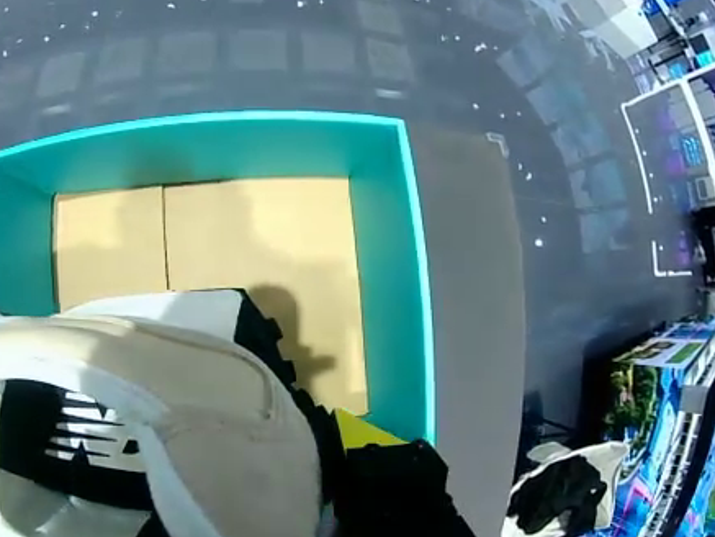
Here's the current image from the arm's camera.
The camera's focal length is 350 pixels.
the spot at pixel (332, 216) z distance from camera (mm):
393
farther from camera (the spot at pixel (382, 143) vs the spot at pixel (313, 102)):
spot at pixel (313, 102)
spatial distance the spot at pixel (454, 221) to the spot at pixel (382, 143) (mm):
193
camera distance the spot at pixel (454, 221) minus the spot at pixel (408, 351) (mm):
162
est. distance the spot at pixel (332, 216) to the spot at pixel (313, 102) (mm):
160
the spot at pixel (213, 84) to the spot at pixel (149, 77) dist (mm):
88
